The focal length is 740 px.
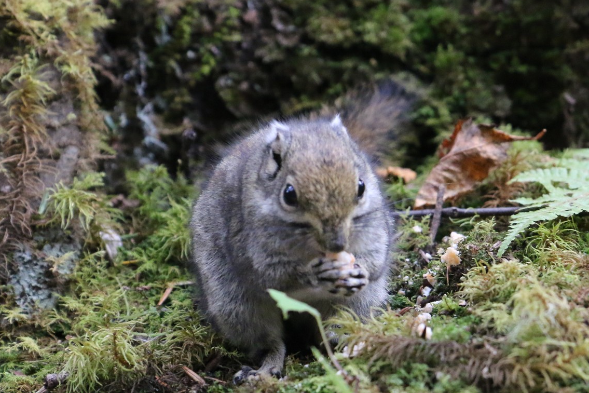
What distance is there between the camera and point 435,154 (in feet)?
19.2

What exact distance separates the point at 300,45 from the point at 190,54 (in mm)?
869

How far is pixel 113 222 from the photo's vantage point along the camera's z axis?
514 cm

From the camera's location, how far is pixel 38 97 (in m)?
5.02

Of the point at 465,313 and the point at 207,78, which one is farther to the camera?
the point at 207,78

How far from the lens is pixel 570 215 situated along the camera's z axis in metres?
3.90

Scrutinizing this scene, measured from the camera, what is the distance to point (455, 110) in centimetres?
592

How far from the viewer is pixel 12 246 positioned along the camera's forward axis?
4658 mm

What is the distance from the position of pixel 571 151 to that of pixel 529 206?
0.87 m

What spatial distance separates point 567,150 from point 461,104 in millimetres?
1197

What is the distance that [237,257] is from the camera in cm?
403

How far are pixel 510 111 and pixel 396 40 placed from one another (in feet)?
3.54

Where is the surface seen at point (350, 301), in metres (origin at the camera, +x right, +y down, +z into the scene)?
(0.29, 0.55, 3.88)

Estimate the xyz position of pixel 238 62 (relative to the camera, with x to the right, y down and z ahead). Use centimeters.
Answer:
(-44, -107, 609)

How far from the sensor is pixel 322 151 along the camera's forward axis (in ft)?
12.0

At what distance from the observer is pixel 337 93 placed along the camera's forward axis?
6.00m

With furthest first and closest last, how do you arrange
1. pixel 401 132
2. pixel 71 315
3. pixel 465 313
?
1. pixel 401 132
2. pixel 71 315
3. pixel 465 313

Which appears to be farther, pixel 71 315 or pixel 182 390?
pixel 71 315

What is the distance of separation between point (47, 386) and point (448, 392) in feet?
7.33

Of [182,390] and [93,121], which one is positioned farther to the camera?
[93,121]

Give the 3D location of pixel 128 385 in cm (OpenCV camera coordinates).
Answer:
(-85, 98, 386)

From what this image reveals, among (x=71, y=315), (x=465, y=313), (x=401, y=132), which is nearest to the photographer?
(x=465, y=313)

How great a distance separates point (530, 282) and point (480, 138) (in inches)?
70.1
